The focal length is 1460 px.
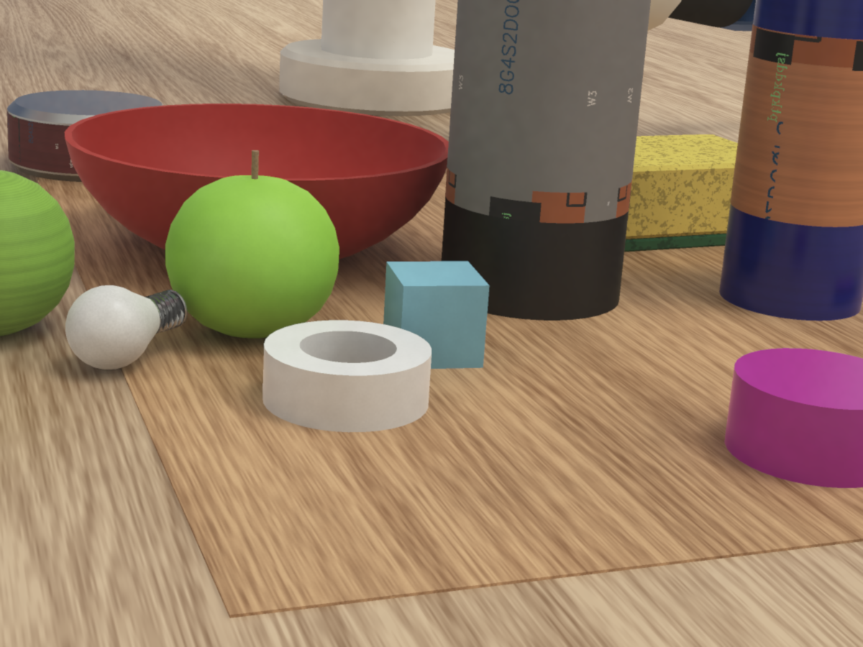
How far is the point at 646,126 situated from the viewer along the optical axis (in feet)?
3.35

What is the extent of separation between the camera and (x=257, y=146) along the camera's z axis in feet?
2.36

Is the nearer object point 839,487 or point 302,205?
point 839,487

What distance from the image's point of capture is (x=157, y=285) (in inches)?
23.46

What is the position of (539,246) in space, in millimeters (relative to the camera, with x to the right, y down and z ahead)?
(42, -30, 572)

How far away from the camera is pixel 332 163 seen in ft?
2.34

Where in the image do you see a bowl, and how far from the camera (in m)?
(281, 155), 0.720 m

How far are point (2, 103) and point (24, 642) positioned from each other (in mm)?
690

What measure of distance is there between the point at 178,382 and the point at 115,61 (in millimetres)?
726

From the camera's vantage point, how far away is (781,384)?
45.1 centimetres

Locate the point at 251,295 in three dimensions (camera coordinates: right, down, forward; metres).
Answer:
(-0.063, -0.010, 0.511)

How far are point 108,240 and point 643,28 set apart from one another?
0.26 m

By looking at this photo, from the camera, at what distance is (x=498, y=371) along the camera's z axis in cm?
52.2

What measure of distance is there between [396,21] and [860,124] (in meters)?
0.49

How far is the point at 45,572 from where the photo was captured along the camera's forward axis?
364mm

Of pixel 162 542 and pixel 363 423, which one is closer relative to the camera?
pixel 162 542

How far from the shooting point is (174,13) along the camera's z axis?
4.888ft

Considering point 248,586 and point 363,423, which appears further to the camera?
point 363,423
